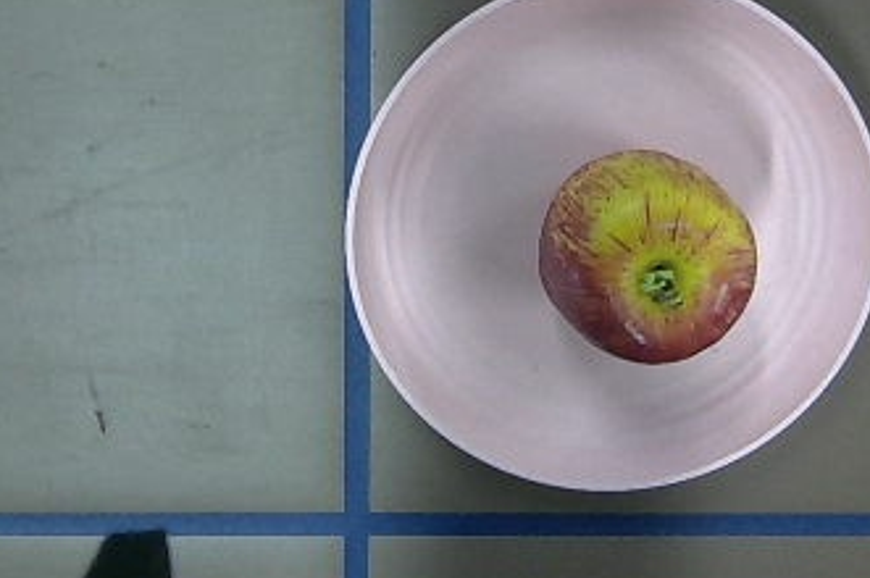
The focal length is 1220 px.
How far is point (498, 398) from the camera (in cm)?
47.5
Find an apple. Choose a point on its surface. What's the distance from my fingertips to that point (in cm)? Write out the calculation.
Where the fingertips would meet: at (534, 553), depth ≈ 16.0 cm
Apple: at (645, 256), depth ≈ 39.8 cm
Forward = object depth − fingertip depth = 39.8 − 16.0 = 23.8 cm
Right of the fingertips ≈ 5.4 cm
Down from the fingertips ≈ -1.1 cm
Total distance = √(forward² + right² + down²) = √(23.8² + 5.4² + (-1.1)²) = 24.4 cm
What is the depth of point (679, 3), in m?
0.441
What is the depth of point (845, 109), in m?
0.440
